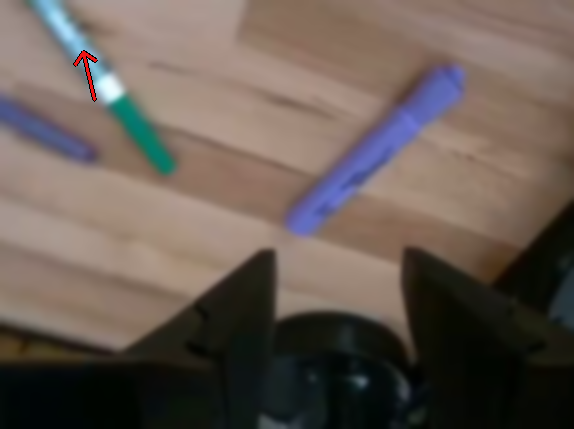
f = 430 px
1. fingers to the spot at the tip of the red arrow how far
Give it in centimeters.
16.5 centimeters
